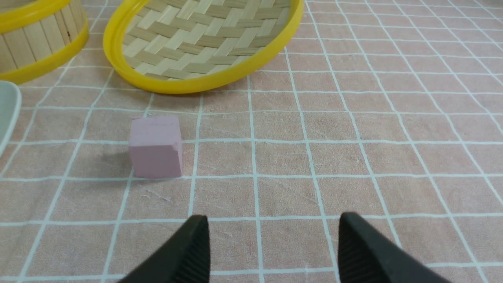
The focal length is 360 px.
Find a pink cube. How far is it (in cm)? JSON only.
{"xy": [156, 146], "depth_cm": 25.4}
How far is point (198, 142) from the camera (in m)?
0.309
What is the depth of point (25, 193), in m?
0.261
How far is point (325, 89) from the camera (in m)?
0.379
